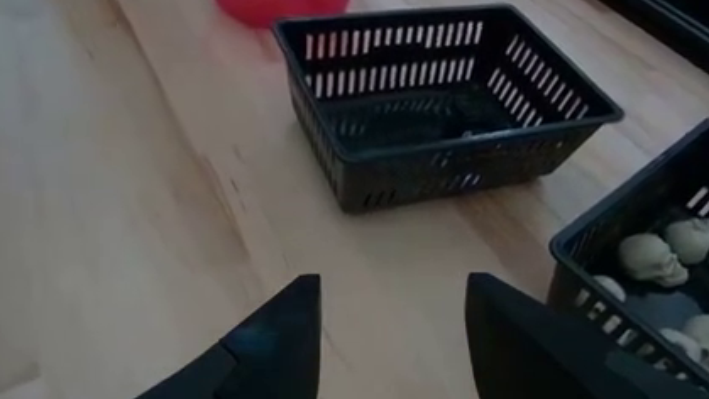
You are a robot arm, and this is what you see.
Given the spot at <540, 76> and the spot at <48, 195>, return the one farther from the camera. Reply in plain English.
It's the spot at <540, 76>.

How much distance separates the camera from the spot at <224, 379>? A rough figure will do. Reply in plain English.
6 centimeters from the camera.

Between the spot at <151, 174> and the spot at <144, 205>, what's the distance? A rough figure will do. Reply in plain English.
2 centimeters or so.

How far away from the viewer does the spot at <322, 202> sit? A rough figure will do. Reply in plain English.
It's 28 centimeters away.

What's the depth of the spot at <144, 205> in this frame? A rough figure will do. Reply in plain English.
It's about 26 centimeters away.

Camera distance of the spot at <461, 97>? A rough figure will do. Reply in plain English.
About 35 centimeters from the camera.

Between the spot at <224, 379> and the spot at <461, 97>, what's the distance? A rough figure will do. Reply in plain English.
That's roughly 31 centimeters.

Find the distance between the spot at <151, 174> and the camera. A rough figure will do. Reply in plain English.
28 centimeters from the camera.

